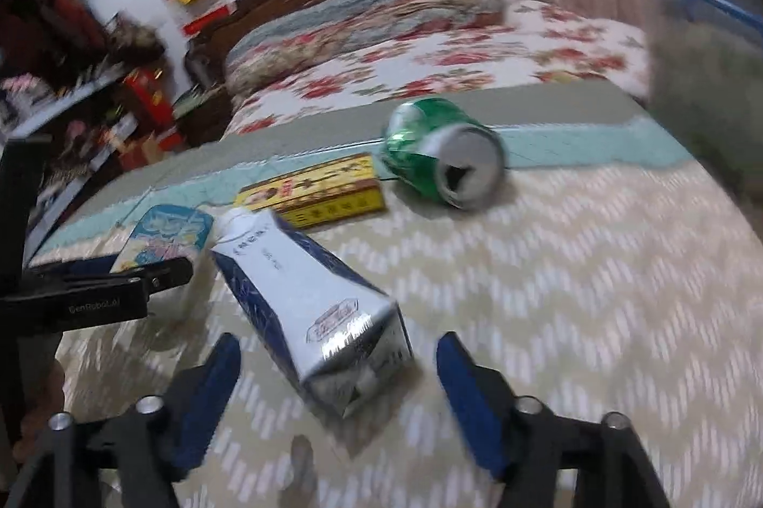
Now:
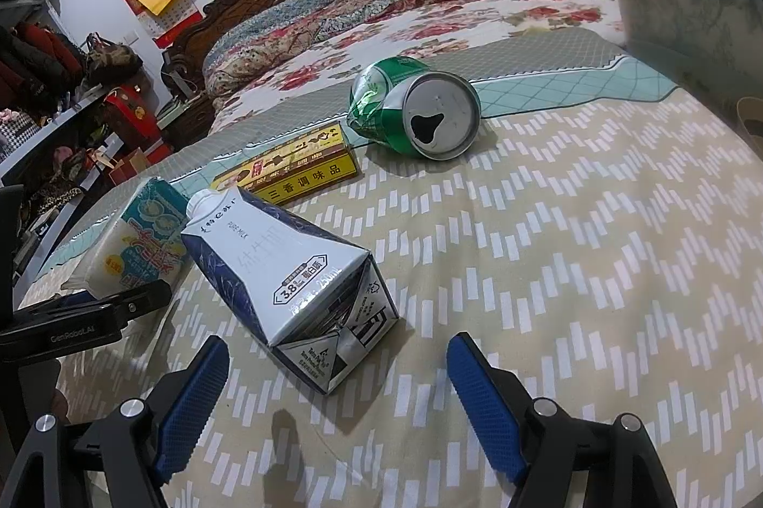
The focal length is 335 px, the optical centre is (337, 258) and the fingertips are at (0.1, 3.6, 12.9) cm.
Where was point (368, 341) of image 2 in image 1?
[384, 374]
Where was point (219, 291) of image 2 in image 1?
[250, 314]
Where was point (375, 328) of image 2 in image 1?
[391, 363]
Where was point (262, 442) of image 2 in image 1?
[278, 454]
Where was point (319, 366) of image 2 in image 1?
[339, 395]
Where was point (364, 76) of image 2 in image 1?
[400, 112]
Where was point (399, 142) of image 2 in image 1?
[427, 186]
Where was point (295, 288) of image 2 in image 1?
[327, 328]
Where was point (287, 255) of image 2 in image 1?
[320, 294]
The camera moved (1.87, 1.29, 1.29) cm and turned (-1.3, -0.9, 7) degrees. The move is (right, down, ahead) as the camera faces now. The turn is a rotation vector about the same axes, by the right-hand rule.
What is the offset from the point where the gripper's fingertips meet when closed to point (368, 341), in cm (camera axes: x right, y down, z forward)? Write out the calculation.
Same point in image 1: (384, 374)
Lens distortion: too large to triangulate
Depth ~ 12.9 cm
Right of the camera = (x - centre x) * depth / focal length = (368 - 337) * 12.9 / 335 = 1.2 cm
Down from the camera = (y - centre y) * depth / focal length = (341 - 258) * 12.9 / 335 = 3.2 cm
Offset = (right, down, depth) - fingertips = (1.2, 3.2, 12.9) - (0.1, 3.6, 12.9) = (1.1, -0.4, 0.0) cm
Between the fingers? yes
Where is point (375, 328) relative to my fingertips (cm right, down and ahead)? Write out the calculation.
Same point in image 1: (391, 363)
Lens distortion: too large to triangulate
Depth ~ 12.8 cm
Right of the camera = (x - centre x) * depth / focal length = (375 - 337) * 12.8 / 335 = 1.5 cm
Down from the camera = (y - centre y) * depth / focal length = (328 - 258) * 12.8 / 335 = 2.7 cm
Offset = (right, down, depth) - fingertips = (1.5, 2.7, 12.8) - (0.1, 3.6, 12.9) = (1.4, -0.9, -0.1) cm
Between the fingers? yes
